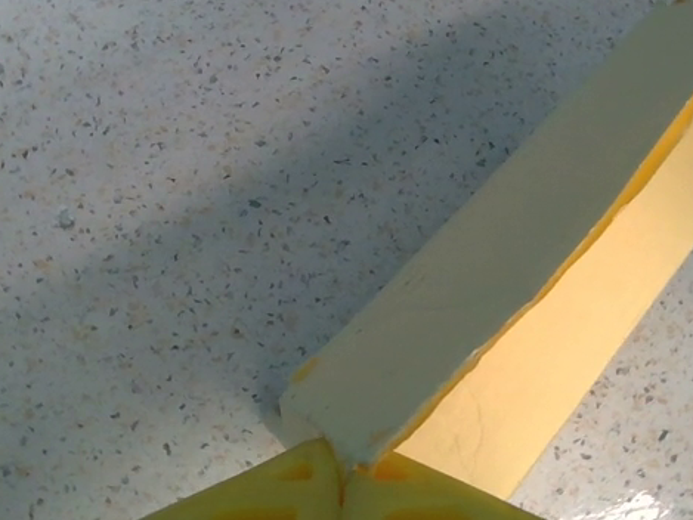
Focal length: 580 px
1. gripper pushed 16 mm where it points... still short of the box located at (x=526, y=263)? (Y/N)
Y
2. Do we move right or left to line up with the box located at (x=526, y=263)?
right
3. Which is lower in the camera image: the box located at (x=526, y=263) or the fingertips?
the fingertips
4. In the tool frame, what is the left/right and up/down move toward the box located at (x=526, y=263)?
right 34 mm, up 24 mm
